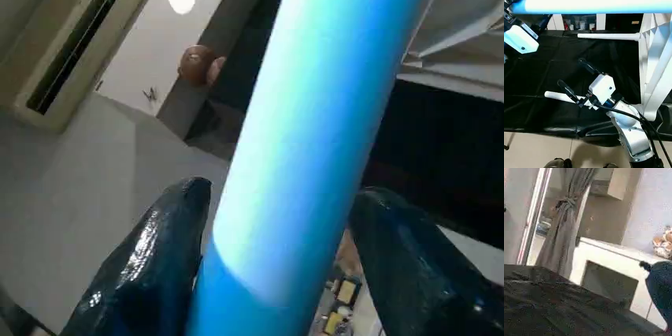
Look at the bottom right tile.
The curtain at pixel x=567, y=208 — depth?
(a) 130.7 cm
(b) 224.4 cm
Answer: (a) 130.7 cm
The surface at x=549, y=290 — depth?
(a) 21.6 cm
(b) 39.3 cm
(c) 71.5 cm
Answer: (c) 71.5 cm
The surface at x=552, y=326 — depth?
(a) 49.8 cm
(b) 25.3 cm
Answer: (a) 49.8 cm
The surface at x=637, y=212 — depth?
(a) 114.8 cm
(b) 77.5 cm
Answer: (a) 114.8 cm
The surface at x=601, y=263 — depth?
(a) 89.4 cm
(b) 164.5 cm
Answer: (a) 89.4 cm
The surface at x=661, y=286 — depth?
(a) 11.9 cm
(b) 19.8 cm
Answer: (a) 11.9 cm
